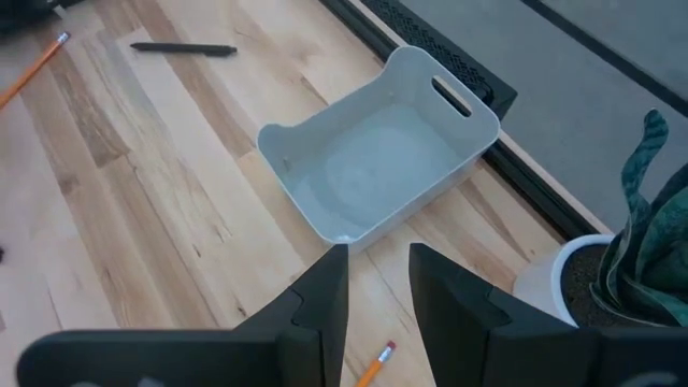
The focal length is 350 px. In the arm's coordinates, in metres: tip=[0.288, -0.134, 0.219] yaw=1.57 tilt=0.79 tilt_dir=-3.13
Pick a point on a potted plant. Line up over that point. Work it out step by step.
Potted plant: pixel (645, 215)
Spot straight below the gripper: (357, 321)
Gap right in the image: about 0.167 m
Gap up in the image: about 0.046 m
Image right, in the arm's axes = (cos(yaw), sin(yaw)) = (cos(1.57), sin(1.57)) = (0.001, 1.000)
Image up, in the arm's axes = (-sin(yaw), cos(yaw)) = (-1.000, 0.001)
Move = gap right * image right + gap up * image up = 0.167 * (0.001, 1.000) + 0.046 * (-1.000, 0.001) = (-0.046, 0.167) m
Target = tip + move = (0.288, -0.134) + (-0.046, 0.167) = (0.242, 0.033) m
Length of the move = sqrt((-0.046)^2 + 0.167^2) = 0.173 m
Lined up before moving (within 0.02 m)? 0.173 >= 0.02, so no
